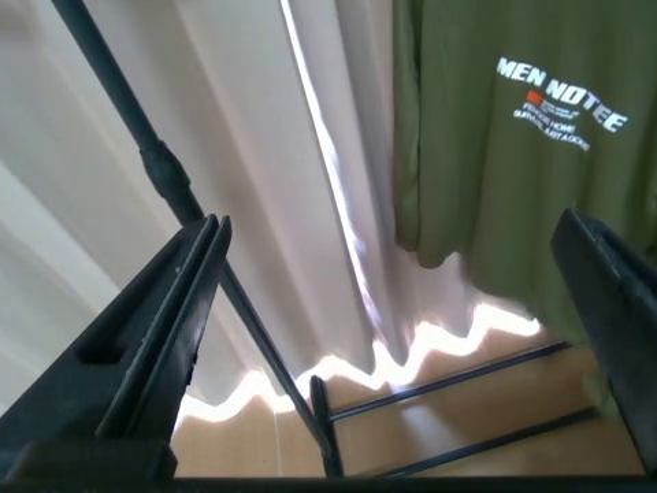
What's the range from the camera to point (616,163)? Answer in centimetres. Leave out the unit.
43.5

Work out how much farther point (440,167) lies from the camera than point (567,178) does. Answer in centimetres. Leave out the unit.
13.5

Where along the depth axis is point (285,49), counting from the camera? Answer in centimetres. Leave out the unit.
52.8

I'd like the distance from the camera to point (623,256). Answer in centimetres. Leave out the unit.
12.9

camera to point (507,218) longer than camera to point (649,149)?
Yes

